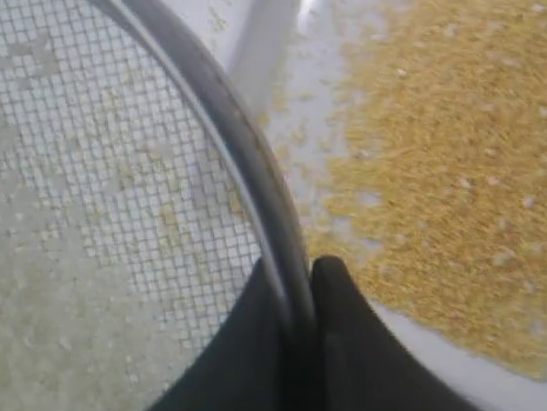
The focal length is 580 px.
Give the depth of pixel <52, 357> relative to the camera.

0.133 meters

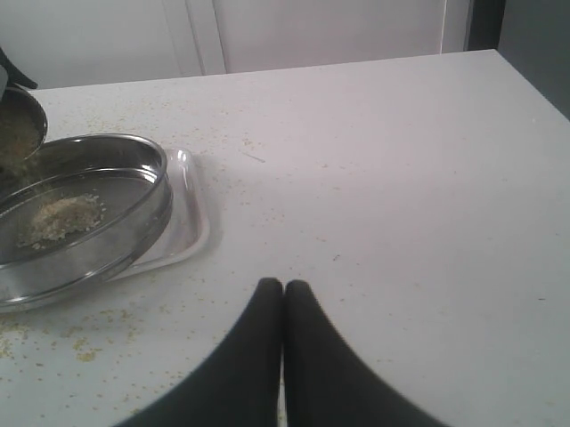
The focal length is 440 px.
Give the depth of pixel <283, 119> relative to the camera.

0.556 meters

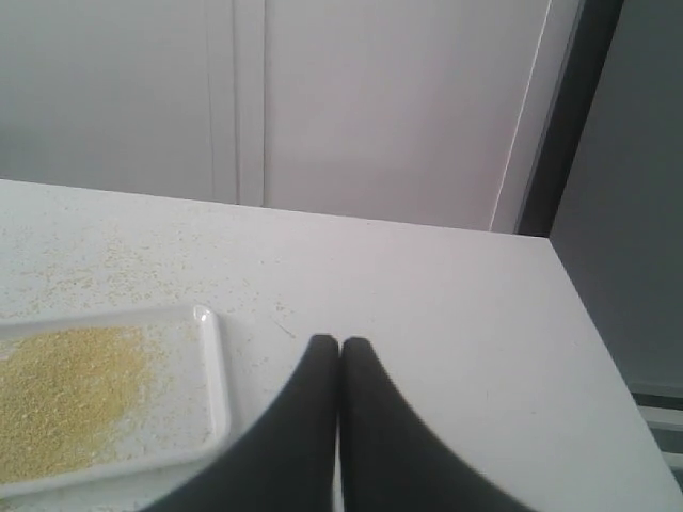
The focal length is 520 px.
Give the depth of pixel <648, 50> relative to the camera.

0.901 meters

